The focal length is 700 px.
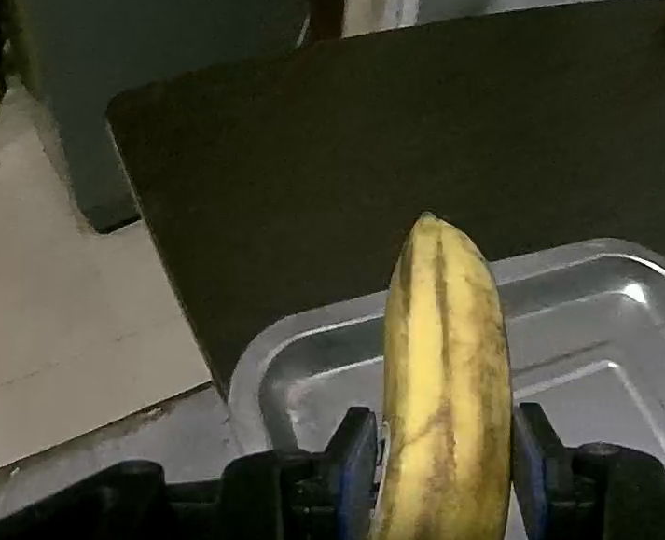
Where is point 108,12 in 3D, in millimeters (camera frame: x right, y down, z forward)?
(-362, -394, 995)

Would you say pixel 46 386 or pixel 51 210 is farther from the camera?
pixel 51 210

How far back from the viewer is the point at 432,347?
151 millimetres

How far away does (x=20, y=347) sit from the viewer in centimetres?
113.3

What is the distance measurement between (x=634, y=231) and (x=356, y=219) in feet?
0.467

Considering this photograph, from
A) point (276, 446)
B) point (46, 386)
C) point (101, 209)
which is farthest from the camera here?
point (101, 209)

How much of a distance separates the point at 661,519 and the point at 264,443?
17.1cm

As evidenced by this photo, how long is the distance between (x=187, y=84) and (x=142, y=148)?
0.059m

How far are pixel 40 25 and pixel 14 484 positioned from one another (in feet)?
2.298

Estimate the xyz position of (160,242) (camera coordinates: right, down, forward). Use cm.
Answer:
(-7.8, -1.2, 30.8)

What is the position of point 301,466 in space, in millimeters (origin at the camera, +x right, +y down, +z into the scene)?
(-6, 32, 111)

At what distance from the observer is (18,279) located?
1227 millimetres

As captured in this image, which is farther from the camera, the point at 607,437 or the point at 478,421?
the point at 607,437

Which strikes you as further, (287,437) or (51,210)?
(51,210)

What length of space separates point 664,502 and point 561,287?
22.0 centimetres

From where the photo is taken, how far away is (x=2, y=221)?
131.9 centimetres

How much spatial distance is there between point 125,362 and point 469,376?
41.90 inches

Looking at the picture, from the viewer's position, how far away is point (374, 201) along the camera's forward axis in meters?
0.332

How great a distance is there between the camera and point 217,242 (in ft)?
1.016

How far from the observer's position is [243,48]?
1.165 metres

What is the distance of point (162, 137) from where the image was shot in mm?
355

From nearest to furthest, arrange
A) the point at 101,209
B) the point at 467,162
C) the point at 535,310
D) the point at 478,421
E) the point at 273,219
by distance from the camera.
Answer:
the point at 478,421, the point at 535,310, the point at 273,219, the point at 467,162, the point at 101,209

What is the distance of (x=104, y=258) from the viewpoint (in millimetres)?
1272
